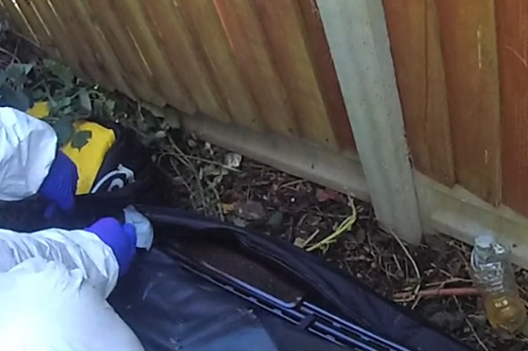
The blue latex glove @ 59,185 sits 2.77 metres from the camera.
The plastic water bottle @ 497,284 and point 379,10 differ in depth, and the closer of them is point 379,10.
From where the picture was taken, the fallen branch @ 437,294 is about 2.81 metres away.
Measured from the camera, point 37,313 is 2.21 metres away.
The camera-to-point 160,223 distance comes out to 2.73 metres.
